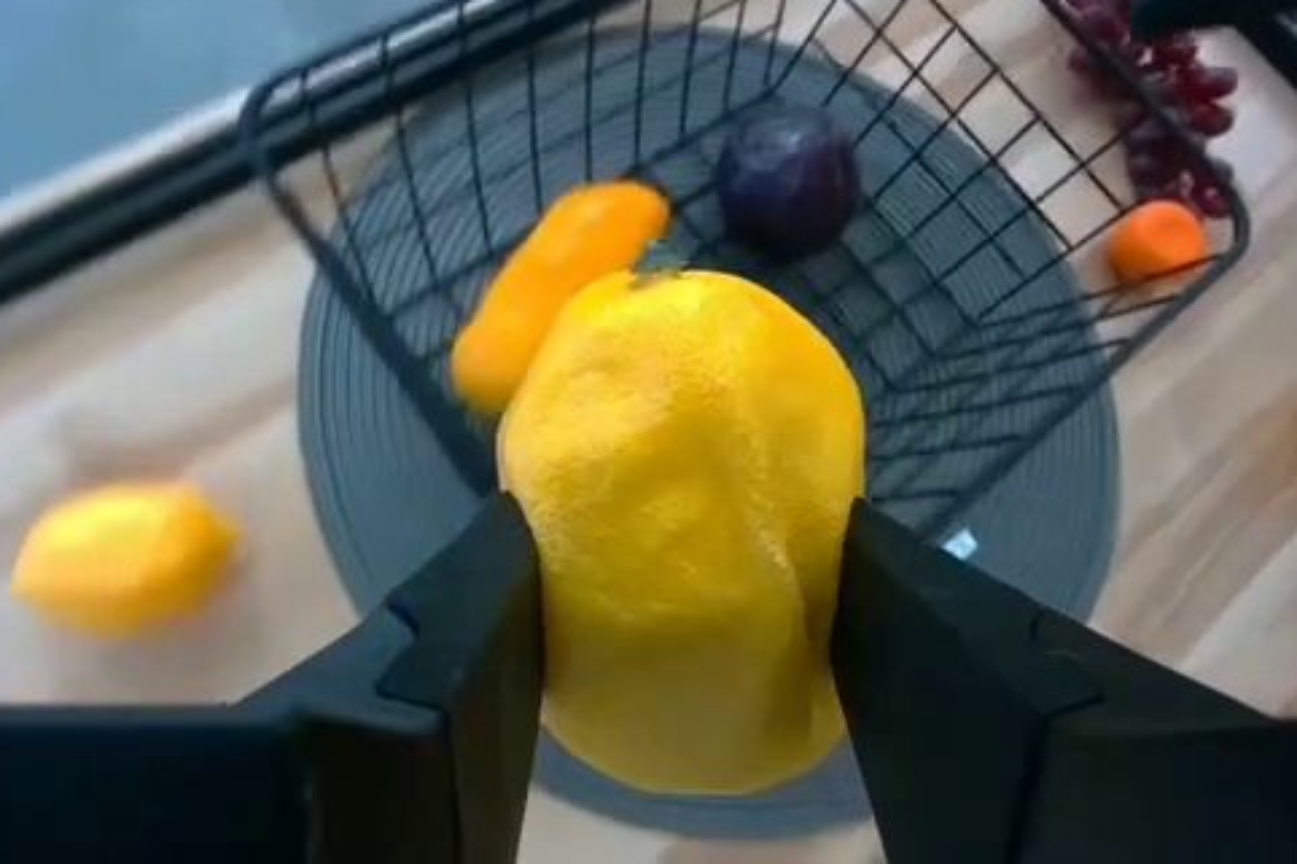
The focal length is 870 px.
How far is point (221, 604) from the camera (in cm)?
32.1
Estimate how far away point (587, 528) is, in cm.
9.1
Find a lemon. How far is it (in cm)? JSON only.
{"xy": [682, 528], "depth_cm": 9.0}
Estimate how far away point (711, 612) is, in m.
0.09
